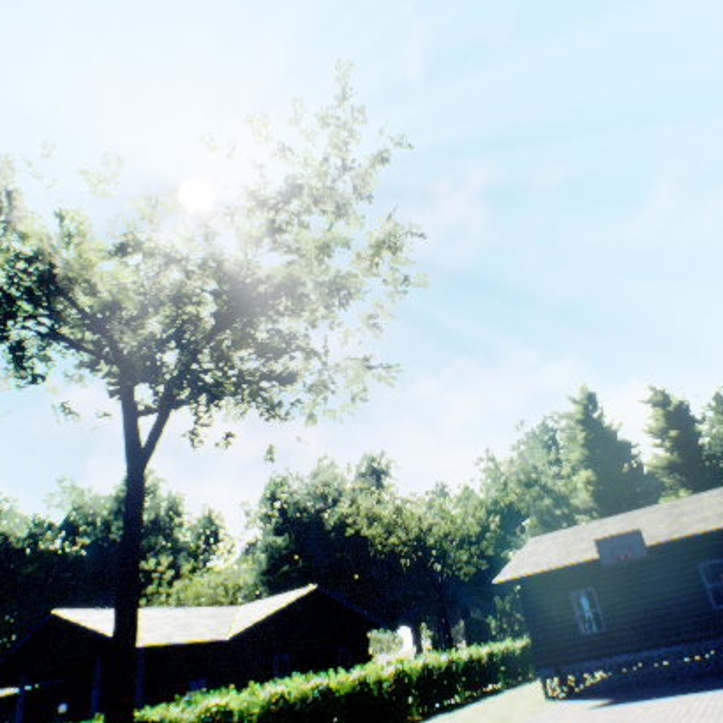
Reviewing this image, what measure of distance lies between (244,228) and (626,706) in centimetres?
1713

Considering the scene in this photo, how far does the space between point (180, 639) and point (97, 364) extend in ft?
37.7

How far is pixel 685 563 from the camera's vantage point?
19812mm

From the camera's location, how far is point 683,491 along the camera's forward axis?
52340mm

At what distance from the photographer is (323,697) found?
2158cm

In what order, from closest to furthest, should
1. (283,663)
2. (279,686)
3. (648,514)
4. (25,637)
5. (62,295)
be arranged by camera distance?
1. (279,686)
2. (62,295)
3. (648,514)
4. (25,637)
5. (283,663)

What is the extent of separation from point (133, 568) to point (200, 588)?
221 ft

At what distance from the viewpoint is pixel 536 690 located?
2631cm

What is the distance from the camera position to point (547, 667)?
21532 mm

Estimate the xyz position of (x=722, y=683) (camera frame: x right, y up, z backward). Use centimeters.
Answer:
(1098, -980, -1594)

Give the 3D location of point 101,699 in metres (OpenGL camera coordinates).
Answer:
(-12.82, -17.04, -30.40)

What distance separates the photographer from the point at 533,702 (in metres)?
21.4

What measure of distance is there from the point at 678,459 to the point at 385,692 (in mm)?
42405

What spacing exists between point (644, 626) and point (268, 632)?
17178 mm

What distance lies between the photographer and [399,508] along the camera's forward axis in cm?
6308

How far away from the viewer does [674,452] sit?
177 ft

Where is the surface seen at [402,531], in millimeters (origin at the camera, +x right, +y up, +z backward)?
(5442, -20837, -68852)

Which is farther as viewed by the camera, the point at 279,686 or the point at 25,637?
the point at 25,637

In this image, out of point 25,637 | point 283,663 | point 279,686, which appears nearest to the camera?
point 279,686

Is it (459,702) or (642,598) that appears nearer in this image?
(642,598)

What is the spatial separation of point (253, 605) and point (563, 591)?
1762cm

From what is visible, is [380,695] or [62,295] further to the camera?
[380,695]

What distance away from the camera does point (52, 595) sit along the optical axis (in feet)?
272
